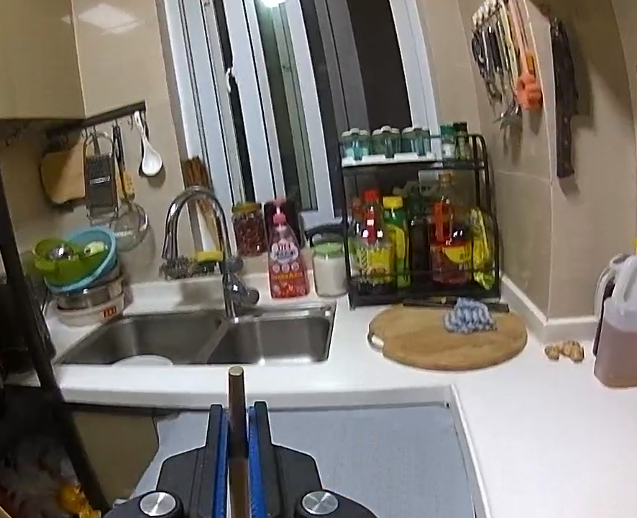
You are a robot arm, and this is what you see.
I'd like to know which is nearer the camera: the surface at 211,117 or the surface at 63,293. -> The surface at 63,293
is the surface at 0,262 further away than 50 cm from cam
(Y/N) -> Y
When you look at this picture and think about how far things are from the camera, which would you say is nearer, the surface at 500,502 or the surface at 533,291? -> The surface at 500,502
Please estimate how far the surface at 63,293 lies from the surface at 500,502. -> 121.3 cm
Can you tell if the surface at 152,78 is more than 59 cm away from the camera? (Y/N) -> Y
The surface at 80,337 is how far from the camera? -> 111.9 cm
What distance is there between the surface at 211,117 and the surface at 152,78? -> 23.4 cm
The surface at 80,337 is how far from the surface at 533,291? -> 118.3 cm
